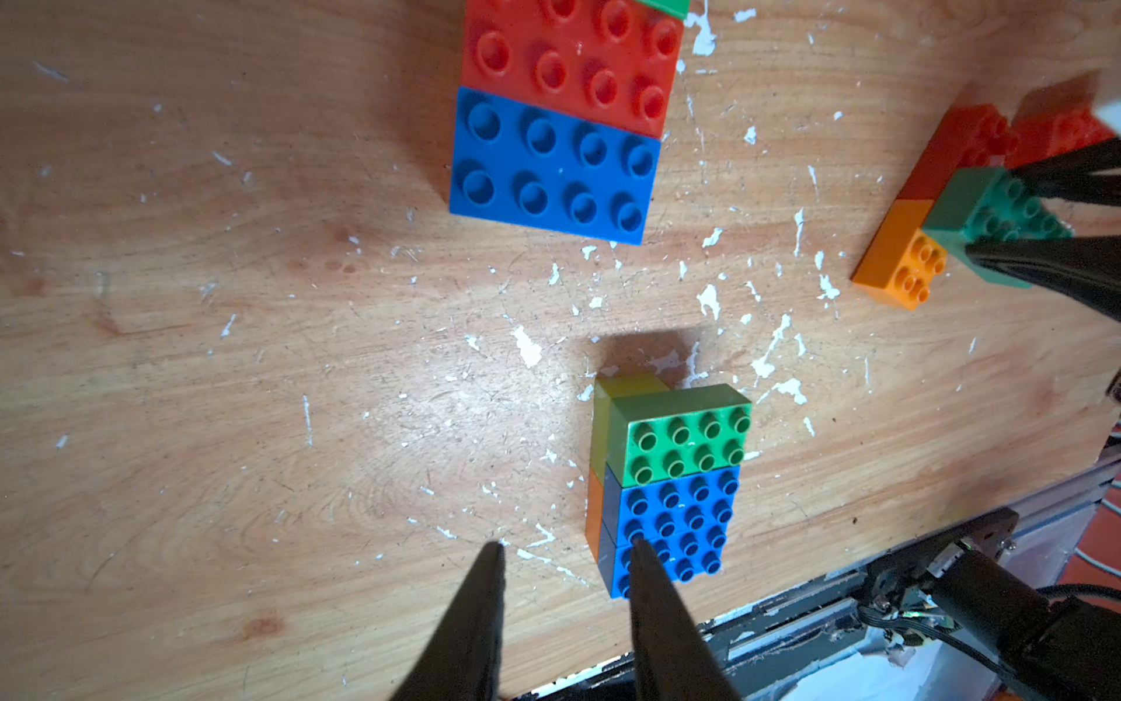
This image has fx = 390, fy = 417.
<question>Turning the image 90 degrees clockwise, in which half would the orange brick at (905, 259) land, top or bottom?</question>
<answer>bottom</answer>
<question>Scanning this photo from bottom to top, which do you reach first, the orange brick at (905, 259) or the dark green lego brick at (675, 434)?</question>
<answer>the dark green lego brick</answer>
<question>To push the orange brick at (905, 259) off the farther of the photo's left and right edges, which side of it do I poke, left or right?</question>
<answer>right</answer>
